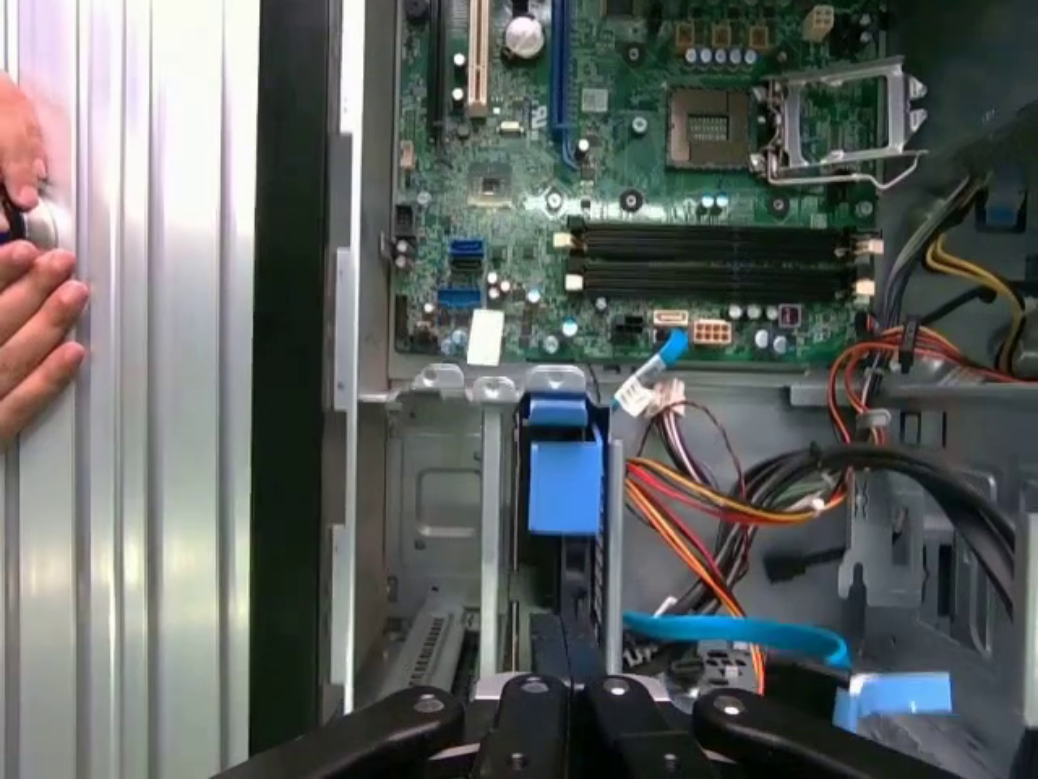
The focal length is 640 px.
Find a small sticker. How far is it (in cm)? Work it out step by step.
Pixel: (485, 336)
Edges: (482, 365), (488, 308)
Apparent span = sqrt((488 - 482)^2 + (365 - 308)^2) = 57 px
Physical span: about 2.5 cm
Depth = focal length * physical span / apparent span = 640 * 2.5 / 57 = 28.1 cm
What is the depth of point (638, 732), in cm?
9.6
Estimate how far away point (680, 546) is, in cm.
27.0
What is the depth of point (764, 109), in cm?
32.2
